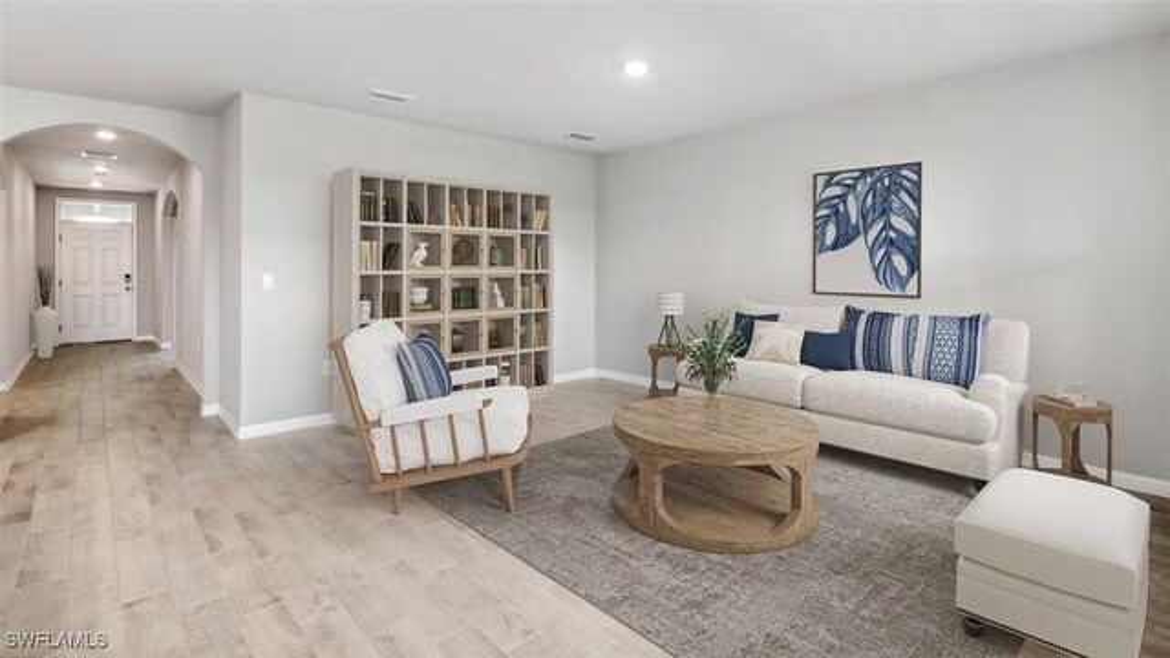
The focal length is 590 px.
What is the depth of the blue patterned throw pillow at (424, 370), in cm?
315.2
